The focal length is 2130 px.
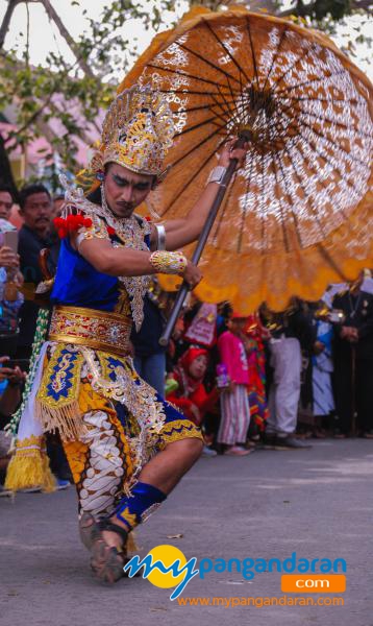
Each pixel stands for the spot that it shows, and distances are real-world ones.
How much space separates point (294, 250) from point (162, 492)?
2.35m

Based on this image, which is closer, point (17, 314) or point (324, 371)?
point (17, 314)

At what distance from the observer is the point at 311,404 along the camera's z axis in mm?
23948

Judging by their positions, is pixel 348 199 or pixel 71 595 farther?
pixel 348 199

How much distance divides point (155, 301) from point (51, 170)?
1278 centimetres

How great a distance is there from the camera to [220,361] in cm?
2038

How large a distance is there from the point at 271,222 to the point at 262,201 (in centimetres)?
12

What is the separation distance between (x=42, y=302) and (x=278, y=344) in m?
12.3

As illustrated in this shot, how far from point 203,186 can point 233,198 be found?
175 mm

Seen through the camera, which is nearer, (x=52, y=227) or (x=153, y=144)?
(x=153, y=144)

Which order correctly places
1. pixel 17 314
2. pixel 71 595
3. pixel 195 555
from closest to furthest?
pixel 71 595 → pixel 195 555 → pixel 17 314

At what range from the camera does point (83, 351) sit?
9414 mm

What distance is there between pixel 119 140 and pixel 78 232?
0.54 meters

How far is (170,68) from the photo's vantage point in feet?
35.5

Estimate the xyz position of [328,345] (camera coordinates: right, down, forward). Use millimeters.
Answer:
(1643, 379, 24549)

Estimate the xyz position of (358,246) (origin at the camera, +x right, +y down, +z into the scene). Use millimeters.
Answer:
(907, -348, 11177)

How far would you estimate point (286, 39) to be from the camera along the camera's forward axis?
10.6 metres

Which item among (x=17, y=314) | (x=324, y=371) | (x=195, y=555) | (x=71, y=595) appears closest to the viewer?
(x=71, y=595)

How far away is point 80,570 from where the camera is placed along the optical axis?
964 centimetres

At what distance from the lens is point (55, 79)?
27739mm

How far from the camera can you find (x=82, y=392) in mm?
9316

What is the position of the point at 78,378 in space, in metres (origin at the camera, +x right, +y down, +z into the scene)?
(-0.47, 0.29, 9.32)

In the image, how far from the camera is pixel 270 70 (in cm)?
1090
